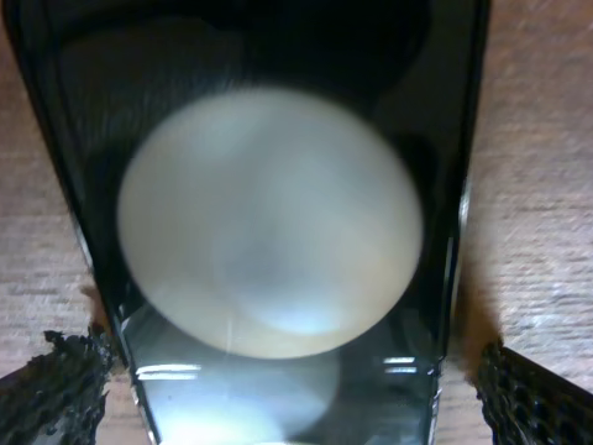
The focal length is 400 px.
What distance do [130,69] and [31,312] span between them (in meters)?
0.06

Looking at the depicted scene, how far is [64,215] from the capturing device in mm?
82

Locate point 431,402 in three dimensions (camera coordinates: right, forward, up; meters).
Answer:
(0.034, 0.098, -0.045)

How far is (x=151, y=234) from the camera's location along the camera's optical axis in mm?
78

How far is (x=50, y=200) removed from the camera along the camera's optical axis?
0.266ft

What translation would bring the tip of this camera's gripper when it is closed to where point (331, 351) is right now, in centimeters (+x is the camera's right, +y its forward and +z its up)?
(0.8, -0.5, 0.5)

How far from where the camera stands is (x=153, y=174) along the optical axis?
74mm

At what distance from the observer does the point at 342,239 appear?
76 mm

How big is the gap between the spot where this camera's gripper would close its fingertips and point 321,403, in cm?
1.2

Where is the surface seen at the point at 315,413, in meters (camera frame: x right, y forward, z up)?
(0.005, 0.099, -0.047)

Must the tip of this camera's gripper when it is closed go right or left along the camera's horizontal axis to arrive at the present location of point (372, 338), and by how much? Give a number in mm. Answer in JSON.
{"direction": "right", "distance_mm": 17}

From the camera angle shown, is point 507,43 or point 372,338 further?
point 372,338

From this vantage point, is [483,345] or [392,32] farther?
[483,345]

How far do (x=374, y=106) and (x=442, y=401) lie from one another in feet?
0.25

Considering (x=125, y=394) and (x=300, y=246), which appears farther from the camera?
(x=125, y=394)

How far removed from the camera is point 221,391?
9.6cm

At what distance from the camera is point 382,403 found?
9.8cm

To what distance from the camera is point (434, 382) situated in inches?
3.78

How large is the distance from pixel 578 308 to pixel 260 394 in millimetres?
76

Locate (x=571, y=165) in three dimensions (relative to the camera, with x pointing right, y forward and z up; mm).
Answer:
(52, 74, 11)

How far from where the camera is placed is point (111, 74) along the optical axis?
68 millimetres

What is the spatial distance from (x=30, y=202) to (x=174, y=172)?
34 millimetres

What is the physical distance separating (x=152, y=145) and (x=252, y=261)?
0.092 feet

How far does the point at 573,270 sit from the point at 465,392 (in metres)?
0.04
